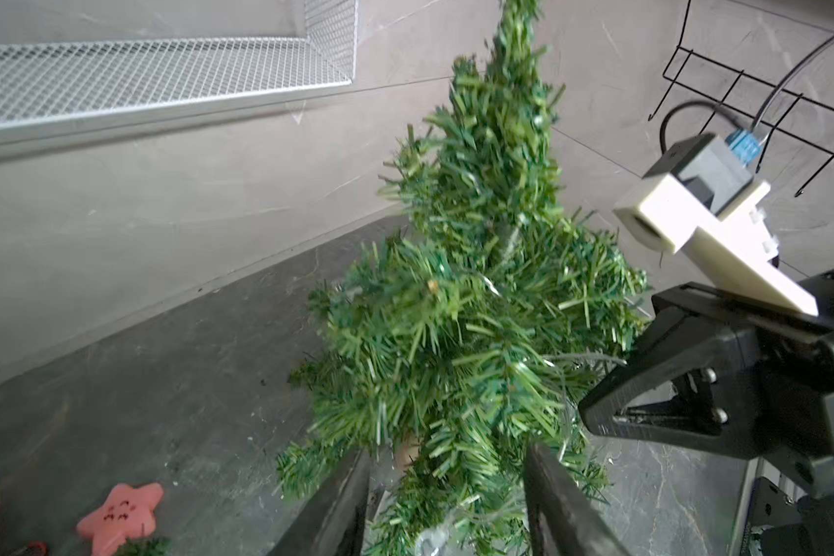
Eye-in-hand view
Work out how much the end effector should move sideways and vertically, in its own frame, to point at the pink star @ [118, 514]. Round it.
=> Left: 0.31 m / down: 0.24 m.
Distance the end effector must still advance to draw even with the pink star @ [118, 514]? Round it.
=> 0.12 m.
